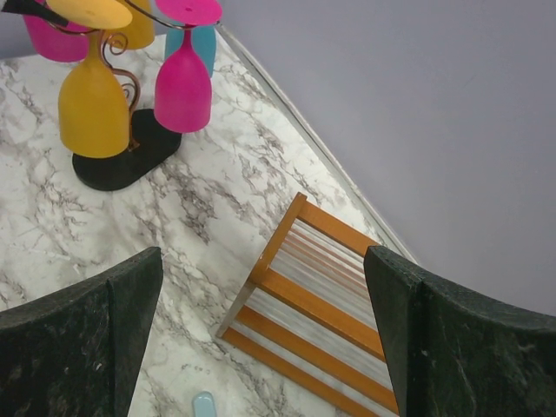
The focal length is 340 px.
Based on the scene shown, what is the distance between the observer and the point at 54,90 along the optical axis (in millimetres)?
684

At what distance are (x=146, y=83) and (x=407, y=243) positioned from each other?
0.672 metres

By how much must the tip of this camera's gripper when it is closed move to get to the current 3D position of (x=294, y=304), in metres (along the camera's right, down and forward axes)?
(0.020, 0.063, 0.145)

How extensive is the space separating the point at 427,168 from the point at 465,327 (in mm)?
606

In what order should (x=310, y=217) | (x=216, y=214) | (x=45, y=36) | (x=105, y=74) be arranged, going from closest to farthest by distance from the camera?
(x=310, y=217)
(x=105, y=74)
(x=45, y=36)
(x=216, y=214)

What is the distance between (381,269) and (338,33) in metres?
0.654

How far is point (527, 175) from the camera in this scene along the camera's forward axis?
495 millimetres

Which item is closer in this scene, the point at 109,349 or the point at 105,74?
the point at 109,349

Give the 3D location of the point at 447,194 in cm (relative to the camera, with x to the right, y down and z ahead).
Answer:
(30.2, -2.9, 61.1)

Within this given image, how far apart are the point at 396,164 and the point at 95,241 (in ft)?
1.858

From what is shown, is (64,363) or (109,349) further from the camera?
(109,349)

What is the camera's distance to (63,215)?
570 mm

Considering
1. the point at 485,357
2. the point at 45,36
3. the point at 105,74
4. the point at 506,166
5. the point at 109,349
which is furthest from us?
the point at 506,166

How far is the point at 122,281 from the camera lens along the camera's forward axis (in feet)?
0.354

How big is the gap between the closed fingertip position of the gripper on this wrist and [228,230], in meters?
0.496

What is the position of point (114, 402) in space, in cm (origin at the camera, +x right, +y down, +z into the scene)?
(-5.0, 5.8, 10.2)

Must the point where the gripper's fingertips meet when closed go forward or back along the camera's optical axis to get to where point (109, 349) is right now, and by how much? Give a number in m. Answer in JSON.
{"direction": "back", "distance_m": 0.050}

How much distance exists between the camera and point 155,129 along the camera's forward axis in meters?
0.683

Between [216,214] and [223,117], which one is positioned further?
[223,117]

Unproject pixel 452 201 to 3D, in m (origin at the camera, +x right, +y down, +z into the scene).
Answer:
(0.309, -0.015, 0.610)

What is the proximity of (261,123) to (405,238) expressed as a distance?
41.2 cm

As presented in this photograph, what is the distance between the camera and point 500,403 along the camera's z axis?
0.217 feet

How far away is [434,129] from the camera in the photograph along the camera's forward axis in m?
0.584

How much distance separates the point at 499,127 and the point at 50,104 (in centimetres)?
79.8

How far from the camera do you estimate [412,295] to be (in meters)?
0.100

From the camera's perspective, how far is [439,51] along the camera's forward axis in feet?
1.728

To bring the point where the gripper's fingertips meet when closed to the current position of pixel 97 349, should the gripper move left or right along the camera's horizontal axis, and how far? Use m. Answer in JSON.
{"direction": "left", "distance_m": 0.043}
